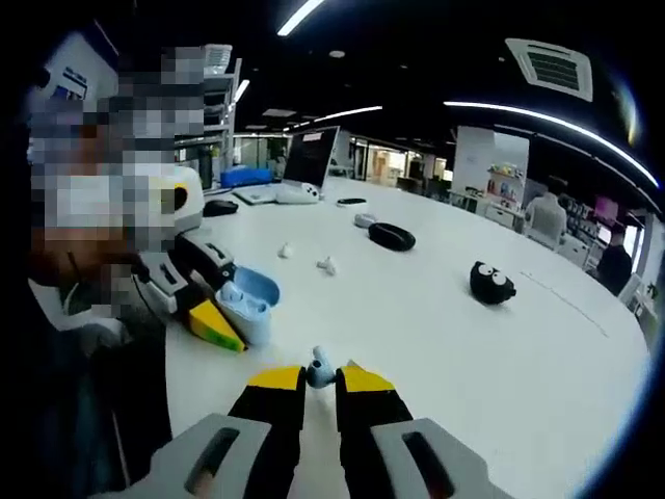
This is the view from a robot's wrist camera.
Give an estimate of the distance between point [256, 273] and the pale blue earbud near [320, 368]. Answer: The distance is about 8.6 centimetres.
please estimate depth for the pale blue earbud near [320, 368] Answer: It's roughly 11.4 centimetres from the lens.
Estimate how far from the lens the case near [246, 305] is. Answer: Estimated at 15.0 centimetres.
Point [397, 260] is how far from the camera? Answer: Somewhere near 32.2 centimetres.
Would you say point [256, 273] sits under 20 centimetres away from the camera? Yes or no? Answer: yes
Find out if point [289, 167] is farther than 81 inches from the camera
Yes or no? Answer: no
